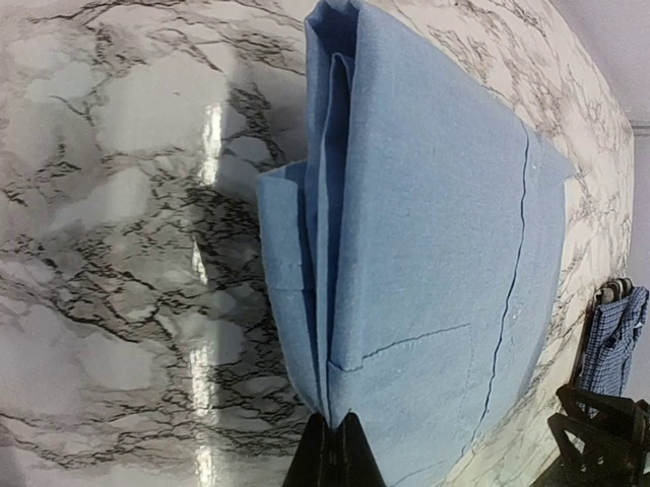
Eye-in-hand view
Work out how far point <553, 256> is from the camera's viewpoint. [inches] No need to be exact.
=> 11 inches
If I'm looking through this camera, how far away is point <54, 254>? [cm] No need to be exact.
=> 10 centimeters
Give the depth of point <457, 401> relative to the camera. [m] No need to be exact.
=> 0.21 meters
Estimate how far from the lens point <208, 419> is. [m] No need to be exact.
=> 0.14 meters
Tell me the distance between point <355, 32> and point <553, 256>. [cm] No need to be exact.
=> 29 centimeters
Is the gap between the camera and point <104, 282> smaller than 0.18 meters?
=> yes
